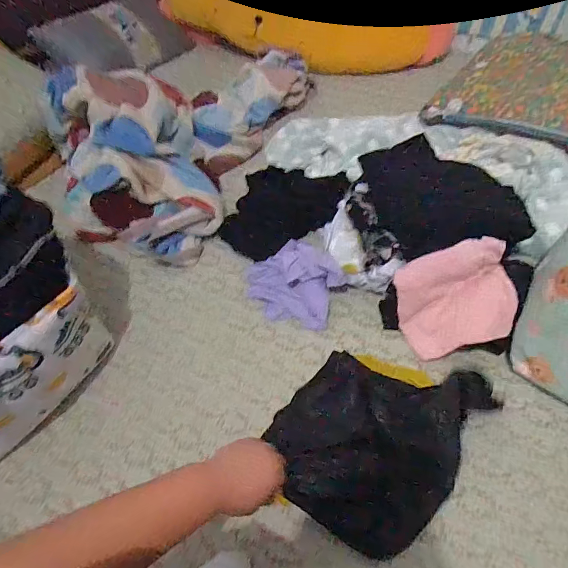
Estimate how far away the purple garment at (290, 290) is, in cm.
77.6
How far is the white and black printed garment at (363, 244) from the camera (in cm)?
77.2
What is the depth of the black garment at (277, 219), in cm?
88.9
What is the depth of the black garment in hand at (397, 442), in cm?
59.2
